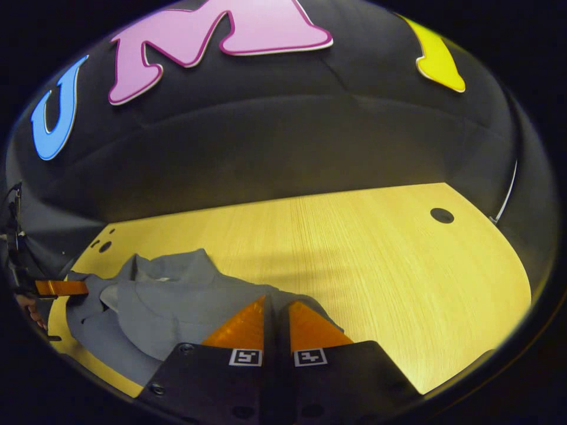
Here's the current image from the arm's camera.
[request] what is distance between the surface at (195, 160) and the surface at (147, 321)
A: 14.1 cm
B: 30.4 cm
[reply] B: 30.4 cm
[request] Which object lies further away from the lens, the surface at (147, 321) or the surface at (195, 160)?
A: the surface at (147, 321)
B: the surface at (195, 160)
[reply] B: the surface at (195, 160)
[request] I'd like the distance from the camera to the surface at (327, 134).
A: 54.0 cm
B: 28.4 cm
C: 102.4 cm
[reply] B: 28.4 cm
